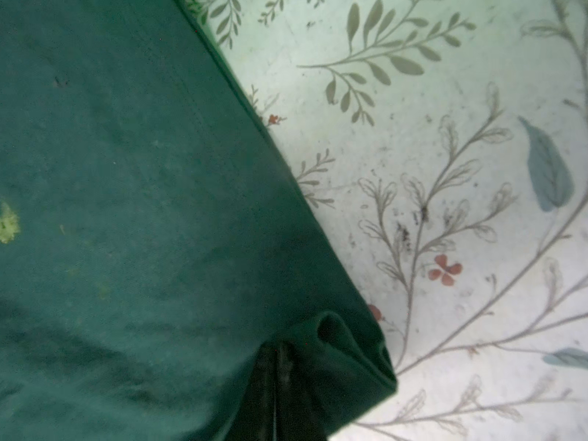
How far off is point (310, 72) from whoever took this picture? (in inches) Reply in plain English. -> 4.2 in from the camera.
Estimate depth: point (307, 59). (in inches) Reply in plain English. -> Maybe 4.2 in.
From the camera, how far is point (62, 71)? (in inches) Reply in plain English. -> About 4.3 in from the camera.
